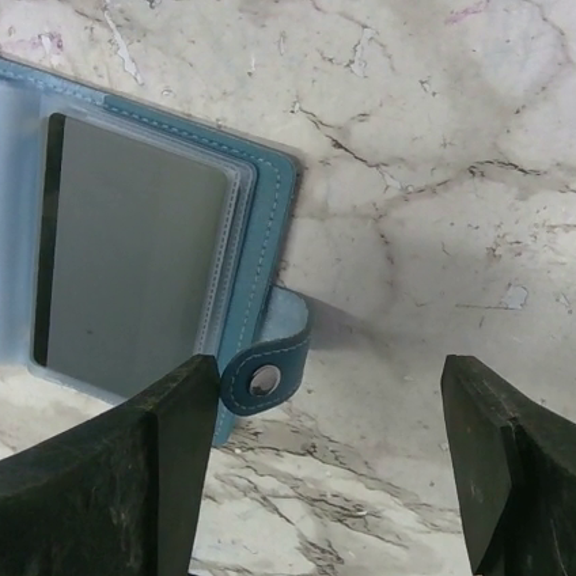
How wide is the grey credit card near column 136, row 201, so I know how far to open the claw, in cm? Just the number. 5.5
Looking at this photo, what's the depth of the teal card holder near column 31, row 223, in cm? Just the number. 17.3
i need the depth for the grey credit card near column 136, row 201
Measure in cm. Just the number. 16.5
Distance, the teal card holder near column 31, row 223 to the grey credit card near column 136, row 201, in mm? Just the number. 35
